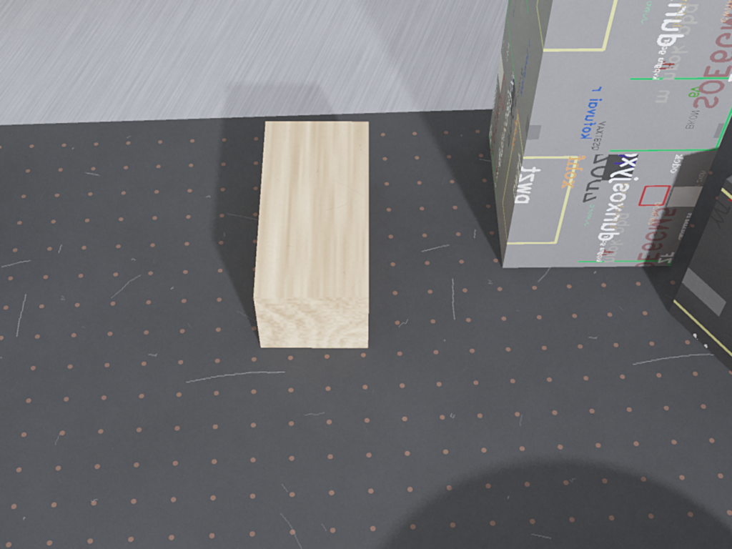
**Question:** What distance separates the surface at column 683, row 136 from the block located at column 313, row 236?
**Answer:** Roughly 14.1 cm.

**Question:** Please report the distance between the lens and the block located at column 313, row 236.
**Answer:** Roughly 42.7 cm.

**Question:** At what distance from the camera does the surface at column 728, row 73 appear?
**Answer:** Roughly 37.1 cm.

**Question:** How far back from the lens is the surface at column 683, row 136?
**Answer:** Roughly 39.7 cm.

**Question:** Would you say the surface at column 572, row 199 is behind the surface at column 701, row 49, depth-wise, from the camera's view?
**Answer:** Yes.

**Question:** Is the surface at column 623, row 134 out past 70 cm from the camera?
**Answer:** No.

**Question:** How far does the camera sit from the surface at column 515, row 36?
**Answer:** Roughly 42.0 cm.

